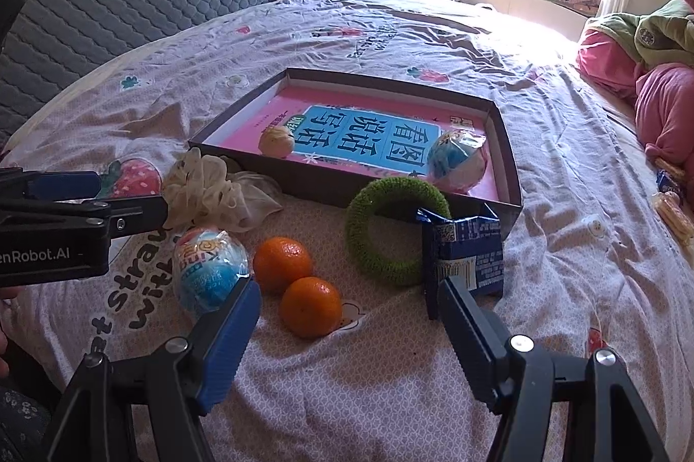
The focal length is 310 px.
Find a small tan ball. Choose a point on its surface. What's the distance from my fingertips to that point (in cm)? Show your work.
Where the fingertips would meet: at (354, 286), depth ≈ 12.9 cm
Small tan ball: at (276, 140), depth ≈ 28.3 cm
Ahead = object depth − fingertip depth = 28.3 − 12.9 = 15.4 cm
Right of the fingertips ≈ -7.1 cm
Down from the fingertips ≈ -9.2 cm
Distance = √(ahead² + right² + down²) = √(15.4² + (-7.1)² + (-9.2)²) = 19.3 cm
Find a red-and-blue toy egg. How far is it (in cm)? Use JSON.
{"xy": [210, 269], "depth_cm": 16.2}
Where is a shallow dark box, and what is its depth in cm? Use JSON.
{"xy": [505, 149], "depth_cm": 29.7}
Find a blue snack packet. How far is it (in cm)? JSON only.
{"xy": [467, 256], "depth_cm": 18.1}
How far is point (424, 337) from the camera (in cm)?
17.9
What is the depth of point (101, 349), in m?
0.149
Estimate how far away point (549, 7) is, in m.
1.974
